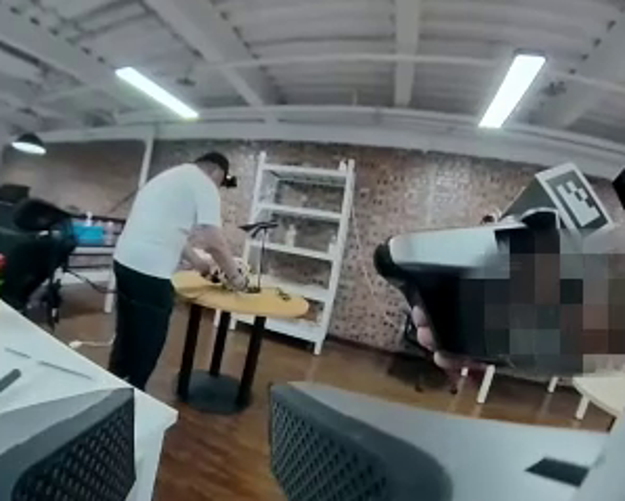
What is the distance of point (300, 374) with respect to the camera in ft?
9.44

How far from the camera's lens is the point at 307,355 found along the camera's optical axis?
11.065 feet

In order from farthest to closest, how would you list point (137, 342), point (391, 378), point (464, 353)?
1. point (391, 378)
2. point (137, 342)
3. point (464, 353)

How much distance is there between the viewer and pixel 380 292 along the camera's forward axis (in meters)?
4.01

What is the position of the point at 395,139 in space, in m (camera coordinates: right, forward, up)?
(1.080, 3.994, 1.362)

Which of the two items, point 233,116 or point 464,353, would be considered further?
point 233,116

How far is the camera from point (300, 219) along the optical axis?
412.9cm

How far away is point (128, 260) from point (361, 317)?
10.415ft

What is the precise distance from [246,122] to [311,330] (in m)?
2.98

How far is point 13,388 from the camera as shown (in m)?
0.40

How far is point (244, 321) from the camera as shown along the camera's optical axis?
3833mm

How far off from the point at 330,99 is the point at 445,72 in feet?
5.13

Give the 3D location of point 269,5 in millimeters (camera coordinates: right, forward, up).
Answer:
(-229, 2305, 2101)

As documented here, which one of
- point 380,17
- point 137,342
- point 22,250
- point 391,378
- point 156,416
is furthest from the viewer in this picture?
point 391,378

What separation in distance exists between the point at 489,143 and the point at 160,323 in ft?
13.66

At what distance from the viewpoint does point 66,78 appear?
10.170 feet

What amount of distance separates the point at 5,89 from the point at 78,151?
6.169ft

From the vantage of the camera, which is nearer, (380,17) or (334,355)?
(380,17)

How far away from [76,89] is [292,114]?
2.98 metres

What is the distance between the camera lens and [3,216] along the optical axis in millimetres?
1682

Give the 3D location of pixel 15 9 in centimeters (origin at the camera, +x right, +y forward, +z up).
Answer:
(-270.3, 167.9, 247.1)

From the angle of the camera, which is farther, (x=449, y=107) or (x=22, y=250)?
(x=449, y=107)

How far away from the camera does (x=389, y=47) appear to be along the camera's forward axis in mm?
2879
